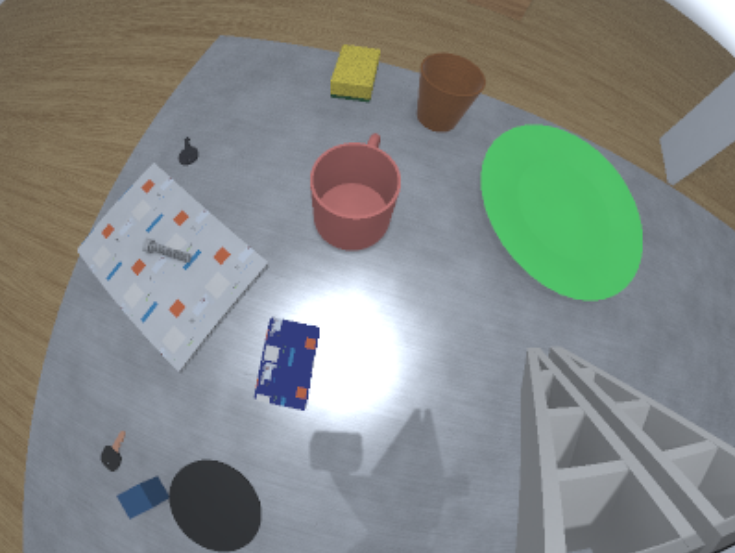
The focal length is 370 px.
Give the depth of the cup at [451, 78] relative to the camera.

Approx. 43.3 cm.

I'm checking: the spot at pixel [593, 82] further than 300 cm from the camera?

No.

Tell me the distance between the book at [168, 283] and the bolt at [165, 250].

Approx. 3.6 cm.

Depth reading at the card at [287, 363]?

Approx. 35.7 cm.

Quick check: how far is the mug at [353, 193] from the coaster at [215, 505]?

Approx. 37.0 cm.

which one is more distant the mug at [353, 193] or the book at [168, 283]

The mug.

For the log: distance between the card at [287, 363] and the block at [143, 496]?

Approx. 20.5 cm.

